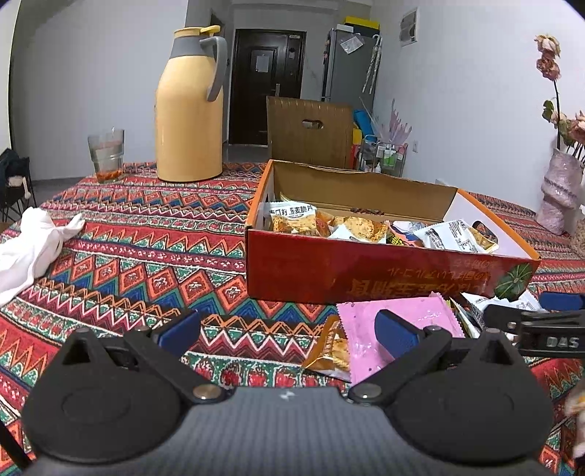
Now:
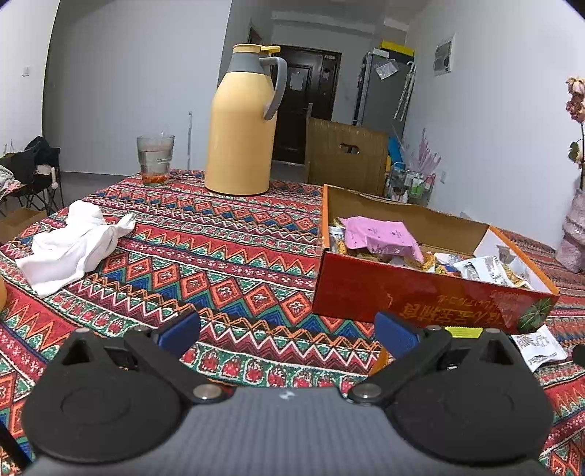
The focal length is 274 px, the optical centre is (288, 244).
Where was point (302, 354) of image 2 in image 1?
[234, 344]
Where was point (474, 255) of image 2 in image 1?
[443, 220]
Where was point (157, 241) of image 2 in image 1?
[103, 238]
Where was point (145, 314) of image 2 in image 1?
[84, 313]
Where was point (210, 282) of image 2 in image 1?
[147, 274]
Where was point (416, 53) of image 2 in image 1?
[381, 26]
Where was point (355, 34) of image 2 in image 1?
[319, 12]
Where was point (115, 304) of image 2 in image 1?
[59, 306]
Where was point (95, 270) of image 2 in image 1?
[44, 275]
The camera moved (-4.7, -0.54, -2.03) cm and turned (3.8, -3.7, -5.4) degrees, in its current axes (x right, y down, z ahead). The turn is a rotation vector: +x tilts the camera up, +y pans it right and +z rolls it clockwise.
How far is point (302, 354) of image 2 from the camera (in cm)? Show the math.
Same point in image 1: (234, 344)
Lens distortion: too large to triangulate
Depth ≈ 20.8 cm
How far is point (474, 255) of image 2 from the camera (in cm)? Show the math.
Same point in image 1: (443, 220)
Lens distortion: too large to triangulate
Depth ≈ 42.8 cm
